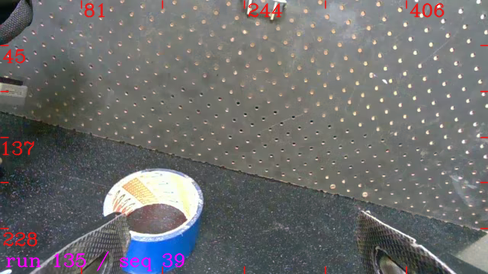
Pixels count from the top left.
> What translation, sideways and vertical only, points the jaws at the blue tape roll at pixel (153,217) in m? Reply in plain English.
Needs 0.101 meters to the left and 0.133 meters down to point at the blue tape roll at pixel (153,217).
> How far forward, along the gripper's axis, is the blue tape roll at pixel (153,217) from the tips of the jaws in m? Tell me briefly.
Approximately 0.127 meters.
